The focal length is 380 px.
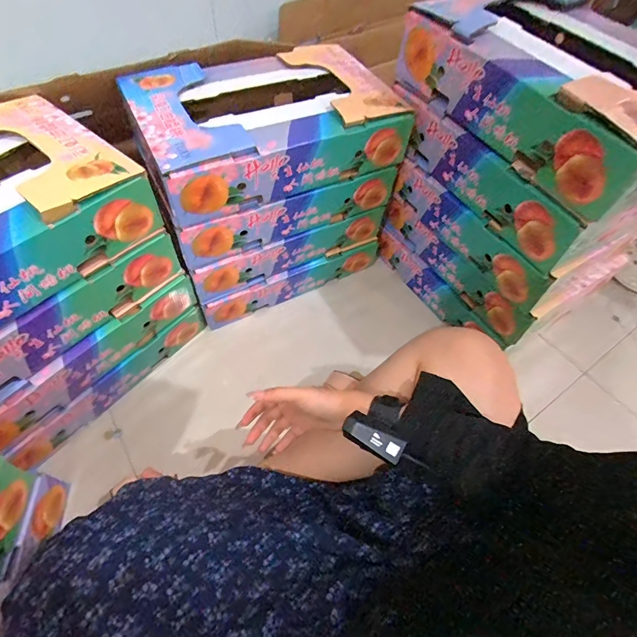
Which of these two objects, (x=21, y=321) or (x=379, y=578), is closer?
(x=379, y=578)

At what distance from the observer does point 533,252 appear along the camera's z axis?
0.54 m

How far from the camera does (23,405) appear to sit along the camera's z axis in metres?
0.53

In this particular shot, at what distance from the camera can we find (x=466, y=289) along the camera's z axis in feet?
2.40

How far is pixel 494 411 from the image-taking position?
476 millimetres

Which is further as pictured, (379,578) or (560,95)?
(560,95)

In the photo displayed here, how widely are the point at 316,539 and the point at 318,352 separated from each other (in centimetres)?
39.4

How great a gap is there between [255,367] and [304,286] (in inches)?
7.90

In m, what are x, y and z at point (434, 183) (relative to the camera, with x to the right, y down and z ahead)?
(0.199, -0.232, 0.655)

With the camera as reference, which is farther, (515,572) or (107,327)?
(107,327)

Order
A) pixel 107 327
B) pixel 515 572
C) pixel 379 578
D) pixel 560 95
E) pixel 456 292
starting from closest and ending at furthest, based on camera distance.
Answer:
1. pixel 515 572
2. pixel 379 578
3. pixel 560 95
4. pixel 107 327
5. pixel 456 292

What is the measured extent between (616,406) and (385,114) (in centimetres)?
70.2

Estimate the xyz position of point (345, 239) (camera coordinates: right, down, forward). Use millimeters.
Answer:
(56, -165, 795)

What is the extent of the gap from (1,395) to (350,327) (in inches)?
24.24

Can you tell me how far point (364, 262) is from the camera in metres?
0.91

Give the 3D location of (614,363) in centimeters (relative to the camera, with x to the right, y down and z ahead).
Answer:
(66.5, 10.1, 85.9)

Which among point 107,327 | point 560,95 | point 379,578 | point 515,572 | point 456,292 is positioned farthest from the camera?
point 456,292

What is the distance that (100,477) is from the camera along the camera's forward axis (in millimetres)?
669

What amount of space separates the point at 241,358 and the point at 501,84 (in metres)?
0.63

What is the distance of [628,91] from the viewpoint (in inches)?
16.22

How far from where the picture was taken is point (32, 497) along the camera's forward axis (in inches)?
20.54

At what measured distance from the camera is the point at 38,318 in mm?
482

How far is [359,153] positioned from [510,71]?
0.741 feet
